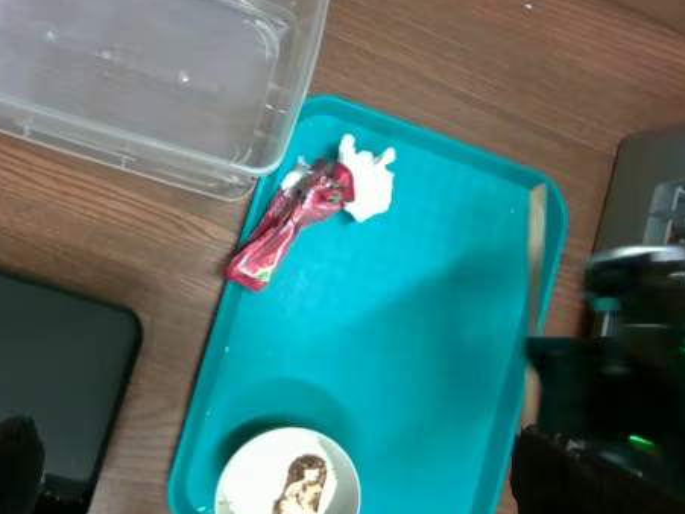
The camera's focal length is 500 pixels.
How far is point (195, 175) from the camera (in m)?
0.439
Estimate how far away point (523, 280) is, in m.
0.493
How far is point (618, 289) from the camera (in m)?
0.294
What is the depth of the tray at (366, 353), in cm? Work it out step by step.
Real size ≈ 30.5 cm
Edges: (221, 305), (522, 388)
Size in the image = sqrt((522 - 221)^2 + (388 - 305)^2) = 312 px
Distance from the camera = focal length * real size / size in the image = 500 * 30.5 / 312 = 48.9 cm
